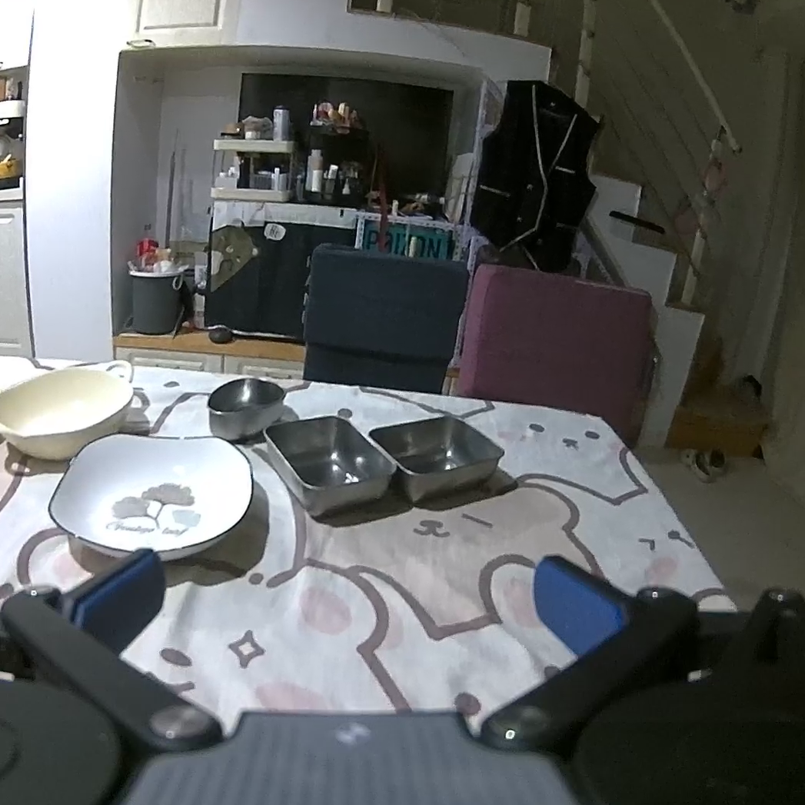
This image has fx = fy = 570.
Q1. Tell me if the steel bowl at (x=245, y=408) is wider than 58 mm. Reply YES or NO.
A1. YES

Q2. What's the range from the camera to the pink-and-white patterned cloth at (x=395, y=607), in mm?
A2. 468

Q3. Let me know the depth of the cream two-handled bowl at (x=49, y=415). Report lengths in mm.
A3. 681

